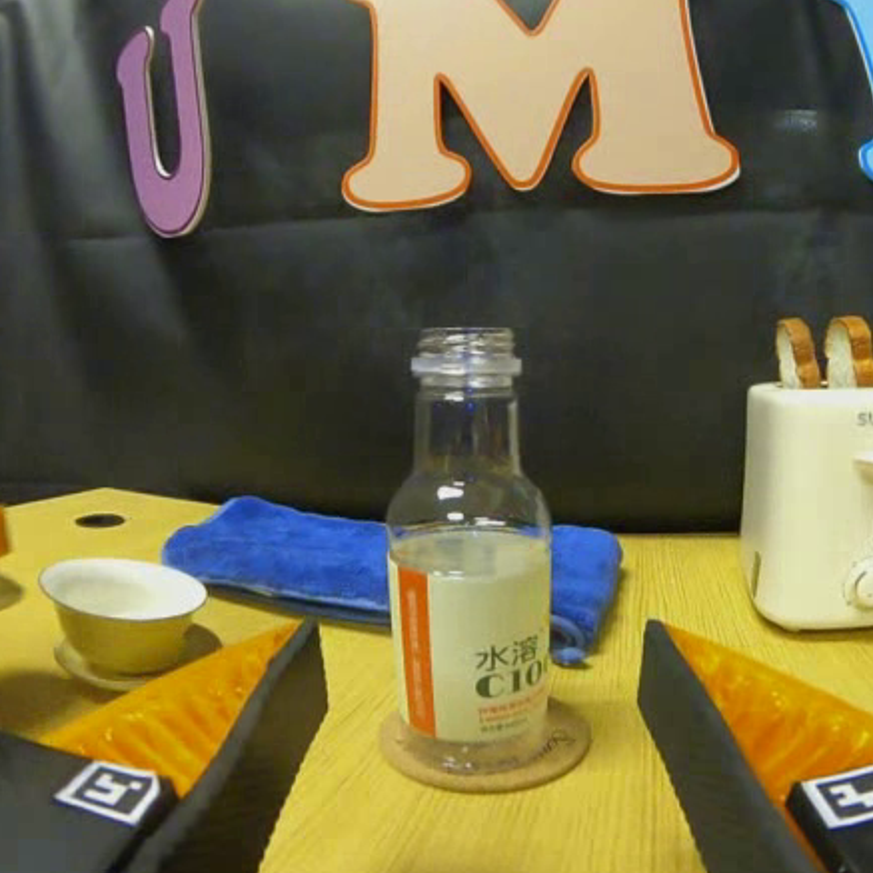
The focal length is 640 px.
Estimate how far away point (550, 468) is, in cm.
53.1
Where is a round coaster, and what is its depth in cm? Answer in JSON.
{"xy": [572, 736], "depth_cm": 25.1}
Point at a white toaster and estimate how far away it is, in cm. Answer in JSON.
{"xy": [848, 520], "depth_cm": 32.2}
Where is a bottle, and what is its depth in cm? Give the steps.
Position in the image: (466, 520)
Opposite edges: (388, 551), (548, 551)
Apparent size = 548 - 388 = 160 px
Actual size: about 5.9 cm
Depth = focal length * actual size / apparent size = 640 * 5.9 / 160 = 23.6 cm
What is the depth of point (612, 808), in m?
0.197
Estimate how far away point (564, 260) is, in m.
0.516
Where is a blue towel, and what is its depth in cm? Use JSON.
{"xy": [298, 576], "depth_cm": 39.8}
